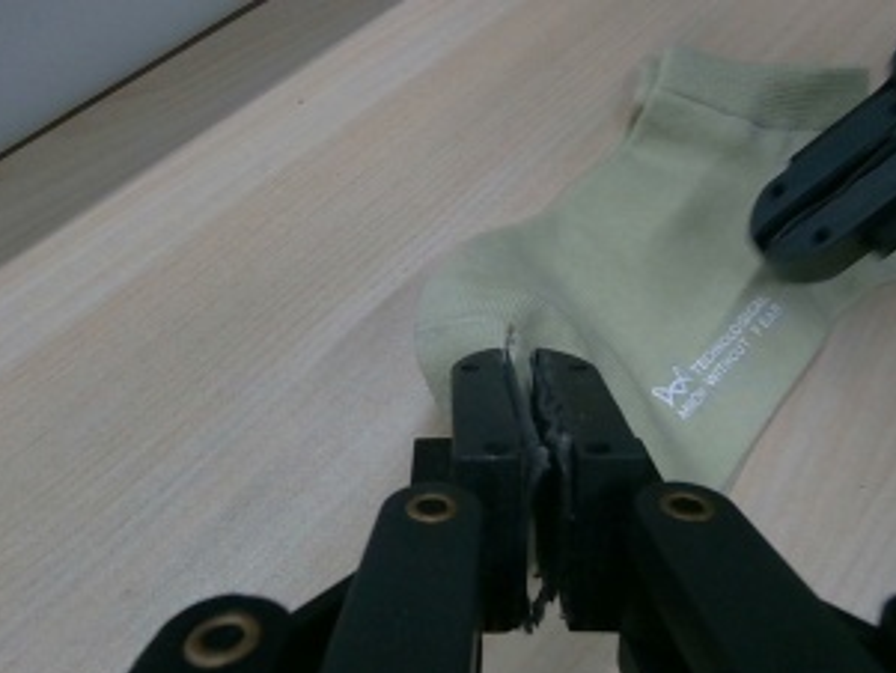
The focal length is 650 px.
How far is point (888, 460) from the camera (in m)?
0.158
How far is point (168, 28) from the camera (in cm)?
18.6
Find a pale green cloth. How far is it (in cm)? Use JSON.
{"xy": [623, 281], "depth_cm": 17.5}
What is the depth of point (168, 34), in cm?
18.8
